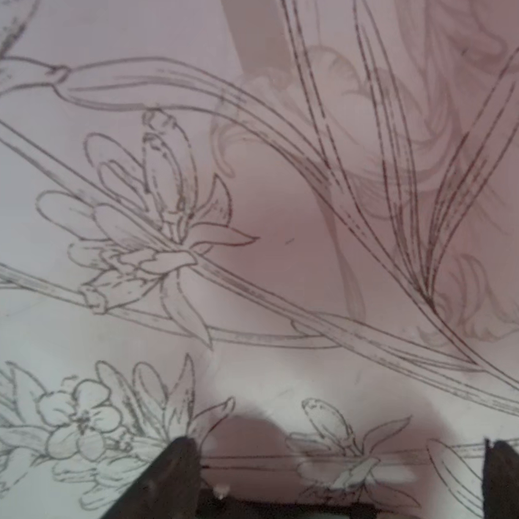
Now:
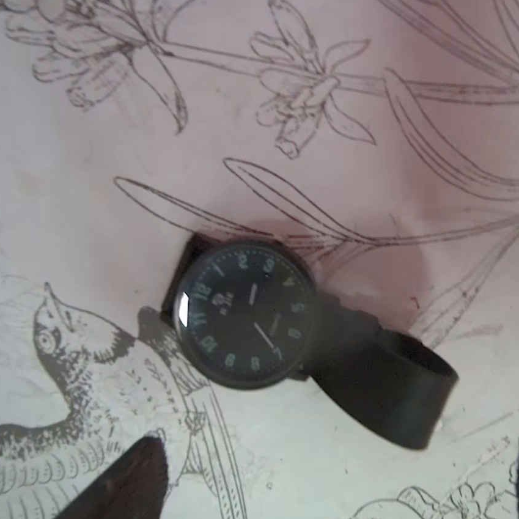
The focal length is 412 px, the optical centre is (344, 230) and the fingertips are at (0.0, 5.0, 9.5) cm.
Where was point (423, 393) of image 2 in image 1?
out of view
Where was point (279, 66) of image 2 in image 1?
[315, 458]
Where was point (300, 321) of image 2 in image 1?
out of view
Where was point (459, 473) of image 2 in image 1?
out of view
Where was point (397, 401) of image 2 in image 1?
out of view
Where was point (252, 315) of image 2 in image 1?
out of view
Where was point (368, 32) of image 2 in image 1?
[409, 409]
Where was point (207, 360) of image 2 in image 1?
out of view
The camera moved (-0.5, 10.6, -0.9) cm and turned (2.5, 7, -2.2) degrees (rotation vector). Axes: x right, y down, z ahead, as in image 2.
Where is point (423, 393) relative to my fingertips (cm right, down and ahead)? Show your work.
Match in image 1: out of view, so can't triangulate
Depth: about 10.6 cm
Right of the camera: about 2.0 cm
Down from the camera: about 3.9 cm
Offset = (right, down, depth) - fingertips = (2.0, 3.9, 10.6) - (0.0, 5.0, 9.5) = (2.0, -1.1, 1.1) cm
Between the fingers? maybe
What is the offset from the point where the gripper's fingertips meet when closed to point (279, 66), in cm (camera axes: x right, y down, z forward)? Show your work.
Match in image 1: (315, 458)
Lens distortion: small
Without the rotation = (315, 458) rotated by (-2.5, -7, 2.2) degrees = (253, 484)
Disparity in y = 484 - 66 = 418 px
Pixels from centre = 484 - 230 = 254 px
Depth = (focal length * move down - pixels from centre * move ahead) / disparity = (412 * 10.6 - 254 * (-0.9)) / 418 = (4367.2 - (-228.6)) / 418 = 4595.8 / 418 = 11.0 cm
Right of the camera: about -1.7 cm
Down from the camera: about -4.1 cm
Offset = (right, down, depth) - fingertips = (-1.7, -4.1, 11.0) - (0.0, 5.0, 9.5) = (-1.7, -9.1, 1.5) cm
Between the fingers? no
